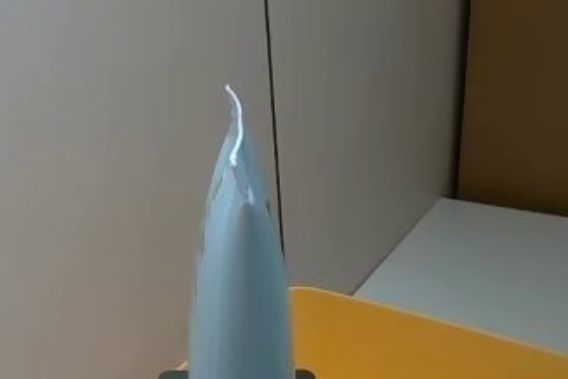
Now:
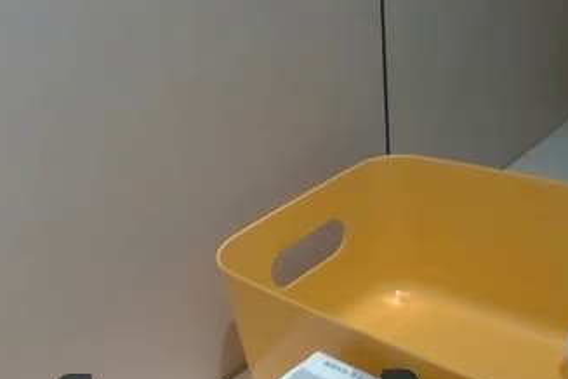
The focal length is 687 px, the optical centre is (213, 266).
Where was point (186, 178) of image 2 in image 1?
[107, 341]
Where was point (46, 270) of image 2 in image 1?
out of view
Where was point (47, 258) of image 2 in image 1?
out of view
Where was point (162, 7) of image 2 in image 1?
[82, 193]
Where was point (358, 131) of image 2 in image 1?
hidden
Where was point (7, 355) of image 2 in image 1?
out of view
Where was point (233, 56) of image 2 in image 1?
[147, 221]
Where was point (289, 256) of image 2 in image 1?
out of view
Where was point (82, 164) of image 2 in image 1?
[10, 353]
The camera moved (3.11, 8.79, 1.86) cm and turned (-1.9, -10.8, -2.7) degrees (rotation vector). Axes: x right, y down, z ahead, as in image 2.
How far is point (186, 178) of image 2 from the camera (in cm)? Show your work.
Same point in image 1: (107, 341)
Lens distortion: small
Corrected for the turn = (107, 341) rotated by (1.9, 10.8, 2.7) degrees = (235, 315)
Parallax in y = 315 - 178 = 137 px
Pixels from centre = 315 - 266 = 49 px
Depth = (focal length * move down - pixels from centre * move ahead) / parallax = (687 * 8.79 - 49 * 1.86) / 137 = (6038.73 - 91.14) / 137 = 5947.59 / 137 = 43.4 cm
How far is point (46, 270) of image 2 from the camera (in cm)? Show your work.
Same point in image 1: out of view, so can't triangulate
Depth ≈ 37.8 cm
